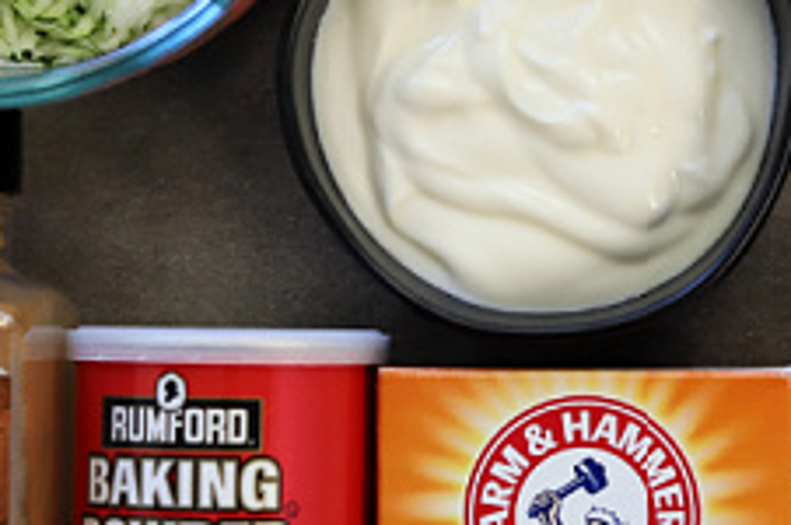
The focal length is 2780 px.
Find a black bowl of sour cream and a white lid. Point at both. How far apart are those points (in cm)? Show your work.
Black bowl of sour cream: at (547, 75), depth: about 61.8 cm
White lid: at (232, 344), depth: about 59.6 cm
Offset across the image: about 8.7 cm
Depth offset = 61.8 - 59.6 = 2.2 cm
Distance = sqrt(offset across the image^2 + depth offset^2) = sqrt(8.7^2 + 2.2^2) = 9.0 cm
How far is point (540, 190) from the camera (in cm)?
62.2
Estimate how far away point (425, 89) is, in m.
0.62
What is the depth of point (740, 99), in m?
0.63
